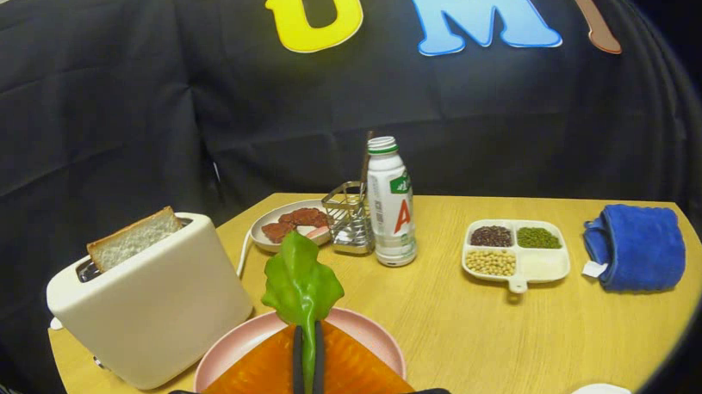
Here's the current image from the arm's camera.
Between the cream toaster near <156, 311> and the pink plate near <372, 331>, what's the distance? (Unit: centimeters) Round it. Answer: Around 21 centimeters
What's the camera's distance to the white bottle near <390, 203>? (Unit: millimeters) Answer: Around 348 millimeters
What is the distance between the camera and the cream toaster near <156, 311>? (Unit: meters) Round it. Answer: Around 0.23 meters
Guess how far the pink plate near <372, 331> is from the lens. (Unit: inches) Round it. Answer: Around 10 inches
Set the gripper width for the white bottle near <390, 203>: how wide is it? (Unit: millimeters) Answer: Around 60 millimeters
